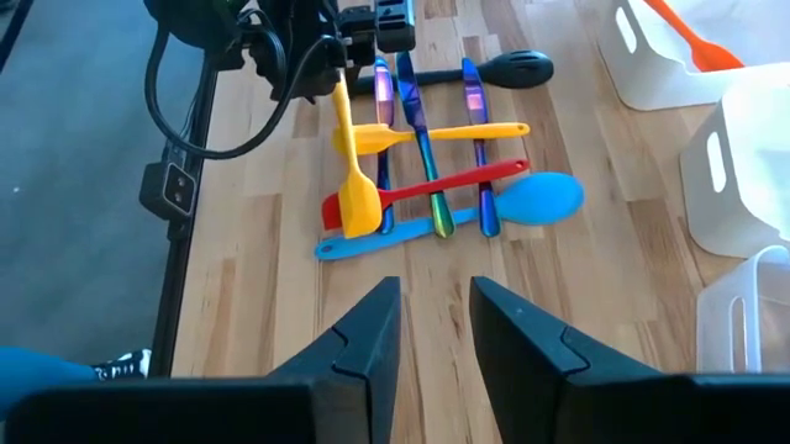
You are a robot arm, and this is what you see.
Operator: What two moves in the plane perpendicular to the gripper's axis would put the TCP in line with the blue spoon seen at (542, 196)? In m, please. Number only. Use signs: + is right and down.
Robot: (+0.130, +0.062)
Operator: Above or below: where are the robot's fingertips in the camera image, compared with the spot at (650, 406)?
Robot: above
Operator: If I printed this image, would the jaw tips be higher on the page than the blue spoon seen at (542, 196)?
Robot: no
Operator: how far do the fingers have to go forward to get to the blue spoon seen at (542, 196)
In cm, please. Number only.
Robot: 28.9
